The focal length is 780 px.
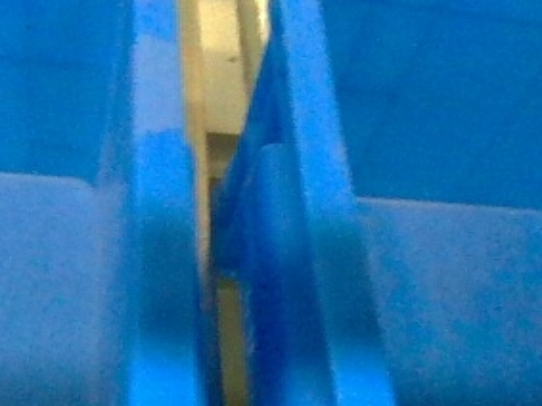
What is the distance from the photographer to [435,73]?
370 mm

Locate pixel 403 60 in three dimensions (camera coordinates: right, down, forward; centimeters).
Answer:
(5.8, -6.2, 36.1)

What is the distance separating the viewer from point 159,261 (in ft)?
0.656

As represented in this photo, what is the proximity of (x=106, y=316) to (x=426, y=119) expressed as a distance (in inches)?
7.17

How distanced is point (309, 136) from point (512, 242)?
9.77 inches

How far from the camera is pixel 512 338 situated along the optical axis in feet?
1.361

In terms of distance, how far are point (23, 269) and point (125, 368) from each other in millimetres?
198

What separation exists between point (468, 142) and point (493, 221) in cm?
6.6

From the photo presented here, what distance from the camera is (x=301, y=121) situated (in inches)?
9.68

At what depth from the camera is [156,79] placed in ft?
0.799

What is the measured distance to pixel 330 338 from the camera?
0.639 ft

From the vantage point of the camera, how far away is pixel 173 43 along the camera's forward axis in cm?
25.6

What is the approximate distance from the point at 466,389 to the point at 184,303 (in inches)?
9.39

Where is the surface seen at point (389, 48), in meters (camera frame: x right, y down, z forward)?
(0.051, -0.066, 0.354)

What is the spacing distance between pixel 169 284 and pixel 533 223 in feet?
1.054

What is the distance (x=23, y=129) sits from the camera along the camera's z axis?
14.54 inches

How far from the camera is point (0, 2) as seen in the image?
0.312 meters

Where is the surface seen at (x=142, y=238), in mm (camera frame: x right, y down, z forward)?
(-34, 10, 204)
